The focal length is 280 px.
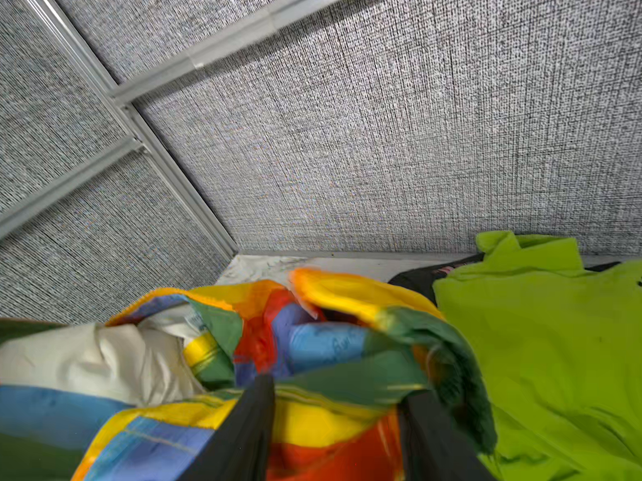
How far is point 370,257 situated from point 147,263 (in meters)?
0.568

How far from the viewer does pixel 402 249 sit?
647 mm

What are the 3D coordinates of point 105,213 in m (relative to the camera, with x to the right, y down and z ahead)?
(-0.492, -0.060, 0.671)

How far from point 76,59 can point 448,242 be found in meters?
0.868

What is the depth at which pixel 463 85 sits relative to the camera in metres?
0.390

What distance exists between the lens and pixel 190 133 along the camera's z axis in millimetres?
692

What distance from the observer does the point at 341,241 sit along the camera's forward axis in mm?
720

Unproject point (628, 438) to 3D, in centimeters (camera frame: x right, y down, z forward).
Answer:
(27.3, 16.4, 23.5)

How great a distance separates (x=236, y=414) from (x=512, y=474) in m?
0.320

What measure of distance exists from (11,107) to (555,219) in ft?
3.299

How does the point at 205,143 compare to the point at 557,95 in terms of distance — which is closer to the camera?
the point at 557,95

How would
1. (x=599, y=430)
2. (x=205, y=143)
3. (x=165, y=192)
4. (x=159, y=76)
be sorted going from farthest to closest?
1. (x=165, y=192)
2. (x=205, y=143)
3. (x=159, y=76)
4. (x=599, y=430)

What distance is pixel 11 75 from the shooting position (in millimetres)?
544

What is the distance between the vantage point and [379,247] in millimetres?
678

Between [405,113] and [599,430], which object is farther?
[405,113]

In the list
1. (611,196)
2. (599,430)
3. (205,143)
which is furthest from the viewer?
(205,143)

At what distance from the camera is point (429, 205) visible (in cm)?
54.7

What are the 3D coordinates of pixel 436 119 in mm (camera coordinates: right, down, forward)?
(189, -185, 438)

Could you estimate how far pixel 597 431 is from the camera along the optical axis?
0.811ft

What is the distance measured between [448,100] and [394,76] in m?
0.092

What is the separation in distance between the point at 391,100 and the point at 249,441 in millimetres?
477

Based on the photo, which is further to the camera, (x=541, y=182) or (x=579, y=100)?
(x=541, y=182)

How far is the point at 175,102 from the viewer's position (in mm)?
643
